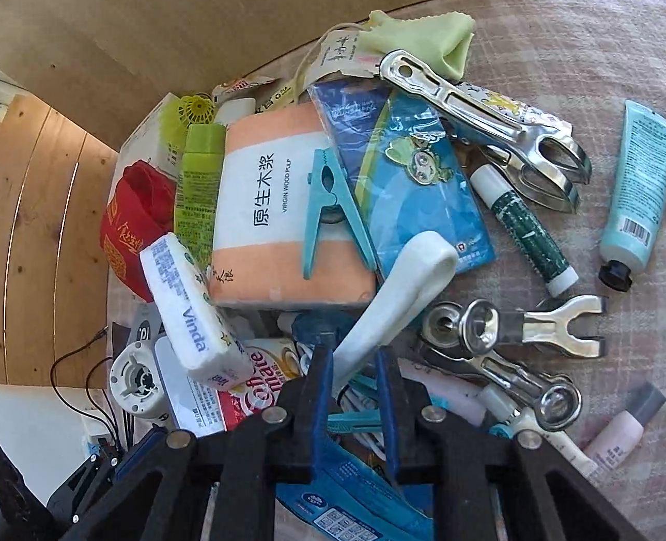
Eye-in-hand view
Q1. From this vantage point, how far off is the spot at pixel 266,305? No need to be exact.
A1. 15 centimetres

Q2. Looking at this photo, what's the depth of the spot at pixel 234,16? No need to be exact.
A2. 20 centimetres

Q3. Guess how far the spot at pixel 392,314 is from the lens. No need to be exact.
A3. 11 centimetres

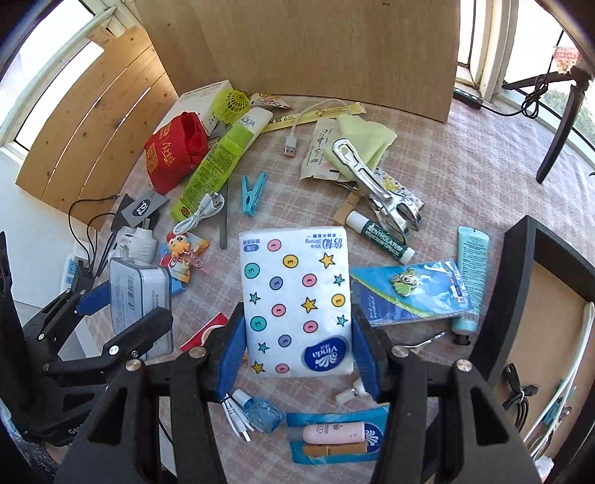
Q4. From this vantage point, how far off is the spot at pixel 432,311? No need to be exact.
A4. 15 centimetres

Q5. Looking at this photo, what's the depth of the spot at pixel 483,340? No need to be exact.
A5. 14 centimetres

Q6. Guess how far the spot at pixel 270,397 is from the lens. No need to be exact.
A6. 19 centimetres

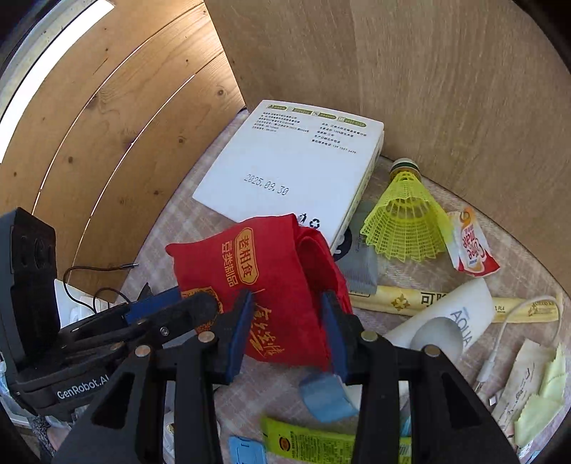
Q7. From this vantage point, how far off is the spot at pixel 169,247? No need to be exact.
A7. 15 centimetres

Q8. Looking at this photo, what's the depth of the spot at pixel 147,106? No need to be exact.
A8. 19 centimetres

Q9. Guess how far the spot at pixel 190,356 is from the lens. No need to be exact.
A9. 6 centimetres

